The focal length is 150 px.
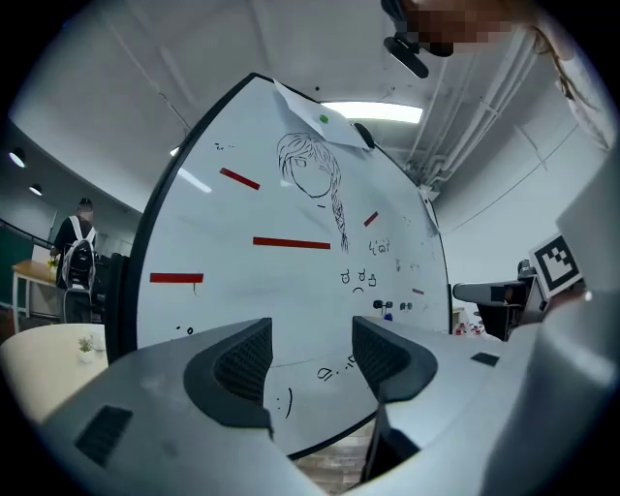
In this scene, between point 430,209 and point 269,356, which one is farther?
point 430,209

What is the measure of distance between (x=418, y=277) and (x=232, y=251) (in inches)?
21.15

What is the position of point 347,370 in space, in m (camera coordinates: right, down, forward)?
(0.062, 0.217, 0.210)

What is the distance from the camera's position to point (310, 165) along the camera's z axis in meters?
0.28

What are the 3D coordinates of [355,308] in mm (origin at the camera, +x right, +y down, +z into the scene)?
(79, 112, 250)

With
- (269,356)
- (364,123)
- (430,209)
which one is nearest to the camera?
(269,356)

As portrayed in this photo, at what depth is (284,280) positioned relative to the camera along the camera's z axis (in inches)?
7.74

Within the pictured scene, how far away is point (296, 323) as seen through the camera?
0.625 feet

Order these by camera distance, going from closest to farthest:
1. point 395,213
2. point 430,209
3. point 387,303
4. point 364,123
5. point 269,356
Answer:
point 269,356
point 387,303
point 395,213
point 430,209
point 364,123

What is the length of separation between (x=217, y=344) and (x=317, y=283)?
179mm

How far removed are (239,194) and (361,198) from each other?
28.0cm

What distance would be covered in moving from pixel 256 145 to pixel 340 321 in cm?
34.0

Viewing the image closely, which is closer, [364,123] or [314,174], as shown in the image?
[314,174]

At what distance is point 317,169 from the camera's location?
11.28 inches

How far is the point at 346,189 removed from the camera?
32.0cm

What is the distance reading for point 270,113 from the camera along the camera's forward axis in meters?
0.26

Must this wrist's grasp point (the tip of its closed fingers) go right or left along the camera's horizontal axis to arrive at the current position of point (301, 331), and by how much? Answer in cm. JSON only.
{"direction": "left", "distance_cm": 2.2}

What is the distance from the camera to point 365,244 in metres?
0.31

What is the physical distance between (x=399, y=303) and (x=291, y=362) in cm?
30.4

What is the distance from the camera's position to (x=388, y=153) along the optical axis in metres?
2.22

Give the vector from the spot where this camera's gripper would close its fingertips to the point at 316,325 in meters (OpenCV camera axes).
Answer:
(-0.001, 0.063, 0.095)

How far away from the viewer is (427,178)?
2.06 m

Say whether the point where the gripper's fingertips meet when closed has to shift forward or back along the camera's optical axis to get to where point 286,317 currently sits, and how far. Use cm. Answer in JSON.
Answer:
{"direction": "forward", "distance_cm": 7.5}

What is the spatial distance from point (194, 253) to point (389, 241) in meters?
0.42

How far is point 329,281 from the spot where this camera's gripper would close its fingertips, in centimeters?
12.8

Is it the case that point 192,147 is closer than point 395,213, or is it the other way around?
point 192,147

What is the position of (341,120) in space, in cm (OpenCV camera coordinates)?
(10.1, -43.4, 40.1)
